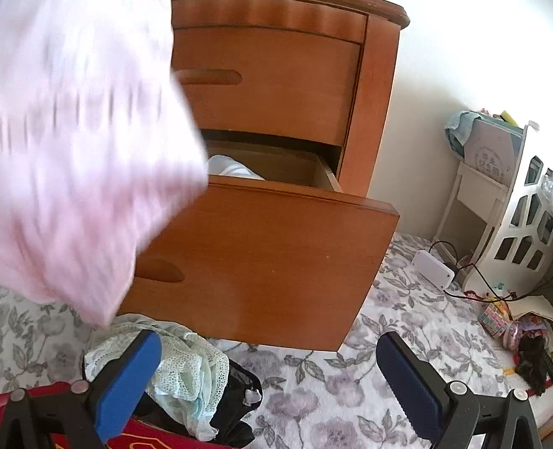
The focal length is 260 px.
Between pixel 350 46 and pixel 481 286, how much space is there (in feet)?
2.08

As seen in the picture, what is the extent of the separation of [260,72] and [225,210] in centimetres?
22.6

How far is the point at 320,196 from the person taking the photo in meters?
0.15

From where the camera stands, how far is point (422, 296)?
0.49m

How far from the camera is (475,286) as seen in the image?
515 millimetres

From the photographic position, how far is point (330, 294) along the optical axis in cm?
18.6

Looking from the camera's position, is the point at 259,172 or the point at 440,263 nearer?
the point at 259,172

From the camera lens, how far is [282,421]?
0.24 meters

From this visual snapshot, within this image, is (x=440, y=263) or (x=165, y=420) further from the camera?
(x=440, y=263)

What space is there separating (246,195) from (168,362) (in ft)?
0.44

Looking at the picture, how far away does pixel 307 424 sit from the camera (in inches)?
9.58

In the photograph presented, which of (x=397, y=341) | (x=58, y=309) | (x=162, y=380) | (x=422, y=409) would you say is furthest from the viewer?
(x=58, y=309)

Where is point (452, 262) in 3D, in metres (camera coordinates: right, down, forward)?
(0.516, 0.094, 0.624)

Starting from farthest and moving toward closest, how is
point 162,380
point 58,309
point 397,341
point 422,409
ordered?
point 58,309
point 162,380
point 397,341
point 422,409

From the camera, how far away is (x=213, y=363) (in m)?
0.19

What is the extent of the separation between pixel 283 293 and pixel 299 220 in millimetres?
61

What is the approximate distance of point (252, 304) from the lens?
0.19 m

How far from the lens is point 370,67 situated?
0.27m

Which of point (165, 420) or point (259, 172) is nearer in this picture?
point (165, 420)

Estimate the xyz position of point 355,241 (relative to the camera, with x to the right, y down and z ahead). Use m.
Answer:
(0.052, 0.010, 0.164)

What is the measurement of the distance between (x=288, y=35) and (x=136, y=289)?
1.084 feet

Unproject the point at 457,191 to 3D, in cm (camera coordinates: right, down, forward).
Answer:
(57.4, -12.4, 67.2)

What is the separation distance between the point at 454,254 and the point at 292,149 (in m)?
0.62
